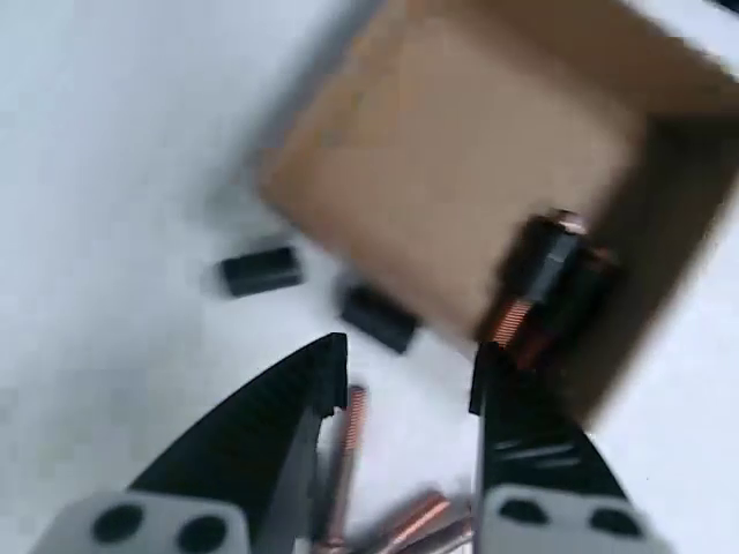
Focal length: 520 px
From the viewpoint of this photo, pixel (318, 492) is 224 mm away.
The distance separating the brown cardboard box at pixel (438, 140) and pixel (517, 529) is roughly 200 mm.
From the lens, the brown cardboard box at pixel (438, 140) is about 245 mm away.
Looking through the camera, pixel (603, 269) is about 221 mm away.
From the camera's viewpoint, the farther of pixel (402, 356) and pixel (265, 192) is pixel (402, 356).
